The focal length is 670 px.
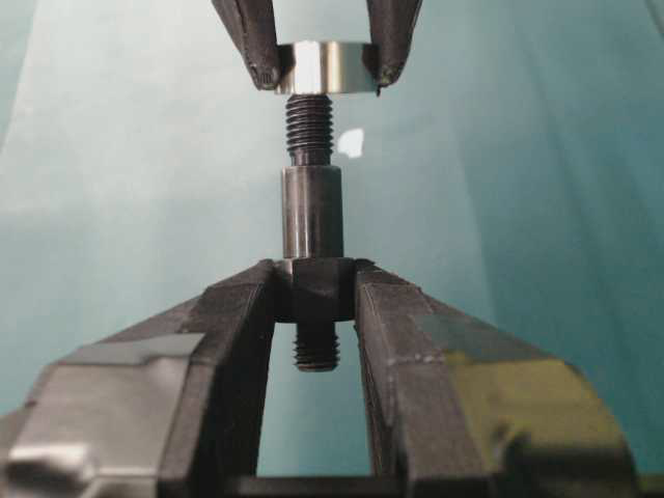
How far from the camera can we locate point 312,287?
14.9 centimetres

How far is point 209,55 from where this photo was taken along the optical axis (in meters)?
0.337

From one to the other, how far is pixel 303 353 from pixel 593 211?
6.09 inches

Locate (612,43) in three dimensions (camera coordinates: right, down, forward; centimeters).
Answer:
(12.3, -9.3, 29.1)

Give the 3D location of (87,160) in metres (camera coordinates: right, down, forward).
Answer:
(-0.114, -0.047, 0.320)

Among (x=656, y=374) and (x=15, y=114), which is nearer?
(x=656, y=374)

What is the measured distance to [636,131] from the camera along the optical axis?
26.8cm

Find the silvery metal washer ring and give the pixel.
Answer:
[323,66]

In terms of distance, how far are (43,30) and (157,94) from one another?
0.097m

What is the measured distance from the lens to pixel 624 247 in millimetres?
248

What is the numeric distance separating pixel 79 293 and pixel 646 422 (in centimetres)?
22.4

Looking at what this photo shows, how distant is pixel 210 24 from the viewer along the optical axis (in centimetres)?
34.9

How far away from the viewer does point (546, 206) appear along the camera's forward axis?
10.32 inches

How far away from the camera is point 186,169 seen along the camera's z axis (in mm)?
305

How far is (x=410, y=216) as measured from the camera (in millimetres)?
273

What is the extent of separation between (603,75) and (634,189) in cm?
5.7

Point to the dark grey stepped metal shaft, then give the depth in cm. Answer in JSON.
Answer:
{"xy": [309, 214], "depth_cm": 15.1}

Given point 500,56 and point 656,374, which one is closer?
point 656,374
